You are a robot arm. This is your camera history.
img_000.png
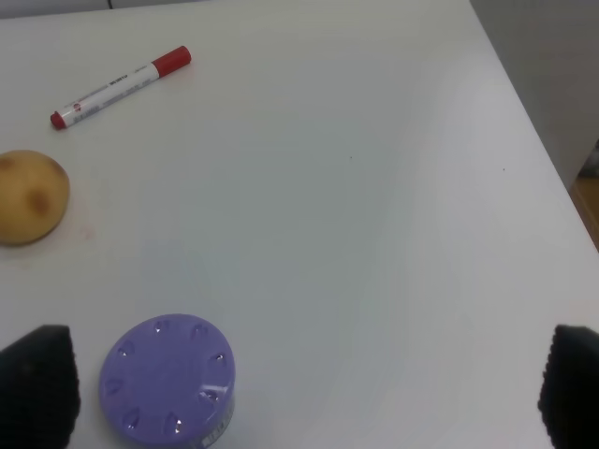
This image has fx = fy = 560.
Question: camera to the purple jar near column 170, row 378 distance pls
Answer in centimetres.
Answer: ~32.0 centimeters.

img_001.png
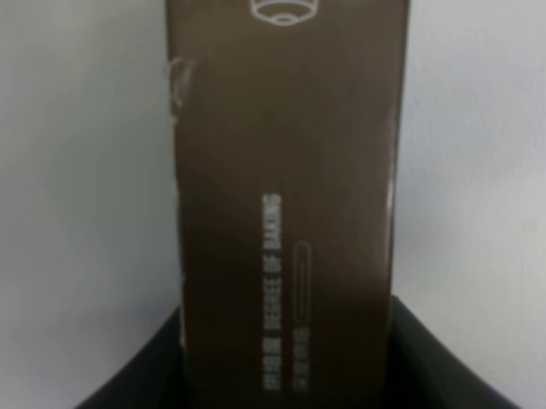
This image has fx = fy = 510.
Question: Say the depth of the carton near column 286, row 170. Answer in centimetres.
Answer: ~8.0 centimeters.

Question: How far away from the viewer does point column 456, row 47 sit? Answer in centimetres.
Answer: ~13.2 centimeters.

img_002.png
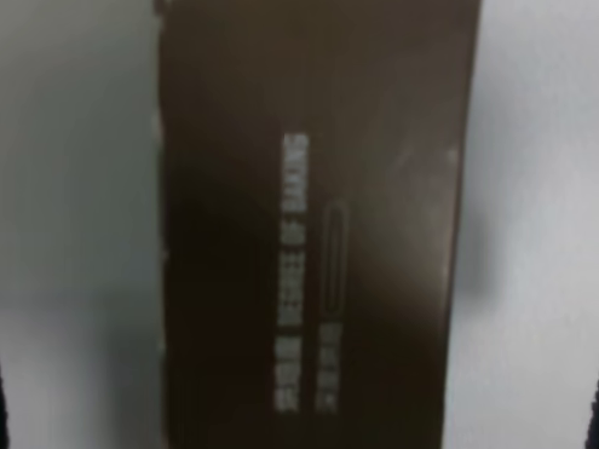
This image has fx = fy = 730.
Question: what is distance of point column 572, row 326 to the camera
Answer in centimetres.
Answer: ~15.3 centimeters.

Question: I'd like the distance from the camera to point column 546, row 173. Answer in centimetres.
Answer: ~14.5 centimeters.

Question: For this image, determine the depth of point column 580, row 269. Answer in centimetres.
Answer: ~15.0 centimeters.

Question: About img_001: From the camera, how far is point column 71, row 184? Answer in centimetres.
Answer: ~15.8 centimeters.

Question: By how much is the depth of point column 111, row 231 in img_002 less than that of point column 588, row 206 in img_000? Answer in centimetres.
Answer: 116.0 centimeters.

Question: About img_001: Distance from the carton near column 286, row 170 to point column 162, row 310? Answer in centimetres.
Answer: ~9.8 centimeters.

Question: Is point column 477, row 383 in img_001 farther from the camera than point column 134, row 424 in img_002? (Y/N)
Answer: N.

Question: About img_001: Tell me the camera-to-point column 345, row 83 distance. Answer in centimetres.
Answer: ~7.7 centimeters.

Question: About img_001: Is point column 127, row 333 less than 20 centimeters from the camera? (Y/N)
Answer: Y.

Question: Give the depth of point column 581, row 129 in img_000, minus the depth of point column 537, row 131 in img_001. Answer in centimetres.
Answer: 83.9 centimeters.

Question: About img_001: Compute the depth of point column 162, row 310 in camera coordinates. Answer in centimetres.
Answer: ~16.3 centimeters.

